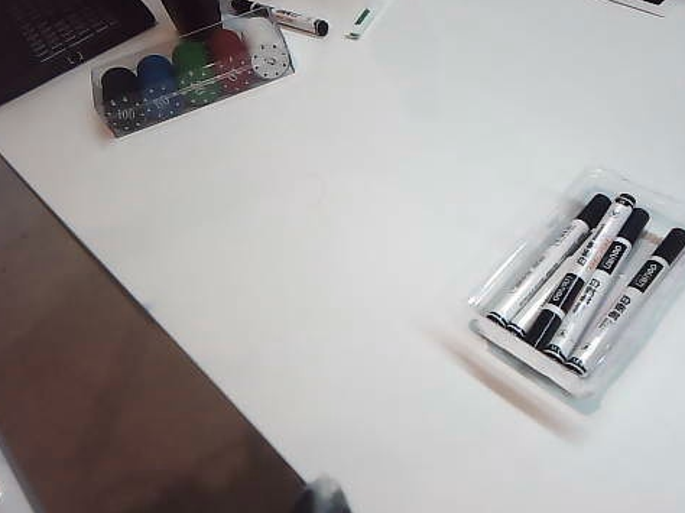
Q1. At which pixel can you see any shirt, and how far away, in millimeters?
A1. I can't spot any shirt.

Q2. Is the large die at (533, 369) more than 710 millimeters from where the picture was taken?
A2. This image doesn't seem to have a large die in it.

